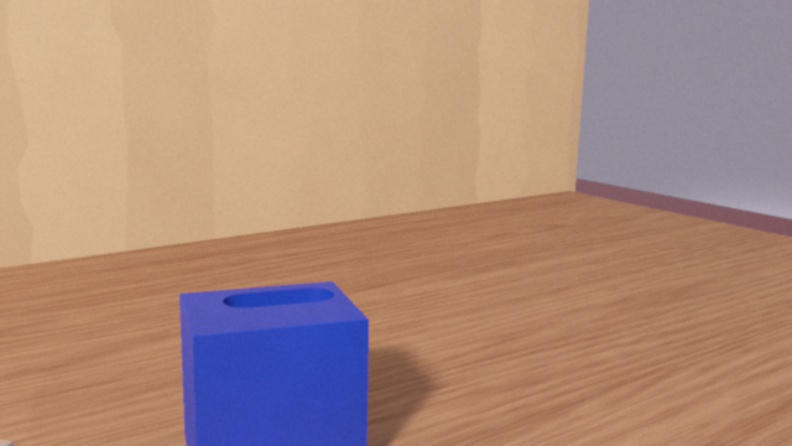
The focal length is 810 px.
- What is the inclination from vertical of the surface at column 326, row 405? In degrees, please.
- 0°
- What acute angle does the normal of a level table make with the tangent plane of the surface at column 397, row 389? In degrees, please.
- 90°
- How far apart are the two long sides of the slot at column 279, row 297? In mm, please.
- 22 millimetres
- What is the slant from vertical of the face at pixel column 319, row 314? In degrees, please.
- 90°
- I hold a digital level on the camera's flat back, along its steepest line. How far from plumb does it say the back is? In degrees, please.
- 13°
